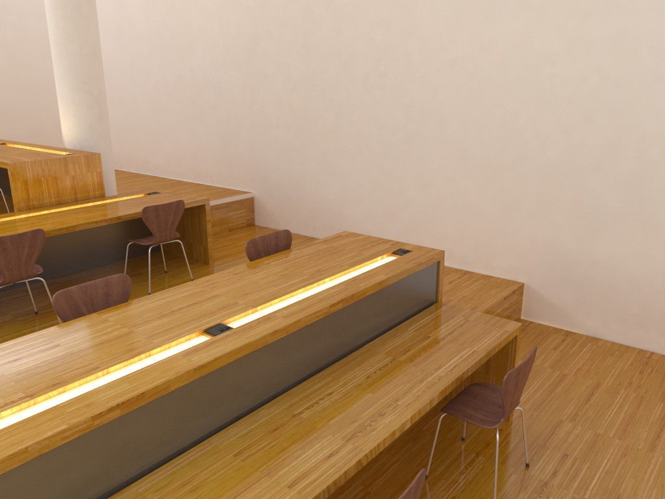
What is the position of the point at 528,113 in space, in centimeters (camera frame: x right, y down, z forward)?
(149, -103, 437)

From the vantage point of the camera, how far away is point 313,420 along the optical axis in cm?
230

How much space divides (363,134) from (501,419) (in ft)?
10.8

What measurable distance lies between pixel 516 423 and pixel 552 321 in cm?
154

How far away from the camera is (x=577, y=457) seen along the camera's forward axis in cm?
303

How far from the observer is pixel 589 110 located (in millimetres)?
4097

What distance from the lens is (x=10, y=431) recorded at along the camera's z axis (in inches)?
67.1

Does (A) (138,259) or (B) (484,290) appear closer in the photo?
(B) (484,290)

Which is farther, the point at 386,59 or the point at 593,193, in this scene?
the point at 386,59

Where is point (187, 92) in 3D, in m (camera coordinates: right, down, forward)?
(-1.72, -1.86, 6.82)

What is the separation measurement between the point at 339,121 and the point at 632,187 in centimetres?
263

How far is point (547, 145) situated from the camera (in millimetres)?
4338

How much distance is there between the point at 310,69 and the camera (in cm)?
559

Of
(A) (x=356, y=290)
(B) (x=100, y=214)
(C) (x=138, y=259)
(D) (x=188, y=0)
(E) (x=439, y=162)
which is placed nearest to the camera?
(A) (x=356, y=290)

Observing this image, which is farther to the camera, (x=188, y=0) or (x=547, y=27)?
(x=188, y=0)

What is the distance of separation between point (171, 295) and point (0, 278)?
167 centimetres

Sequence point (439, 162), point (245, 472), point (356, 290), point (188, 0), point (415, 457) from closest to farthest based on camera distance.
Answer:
point (245, 472) < point (356, 290) < point (415, 457) < point (439, 162) < point (188, 0)

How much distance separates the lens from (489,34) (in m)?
4.42

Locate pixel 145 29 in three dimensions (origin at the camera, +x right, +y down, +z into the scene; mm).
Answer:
(-2286, -2692, 7052)

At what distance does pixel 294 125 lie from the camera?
19.3 ft

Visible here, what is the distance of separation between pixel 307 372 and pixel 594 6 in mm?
3200

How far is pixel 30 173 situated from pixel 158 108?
2.93 m

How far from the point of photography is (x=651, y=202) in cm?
398
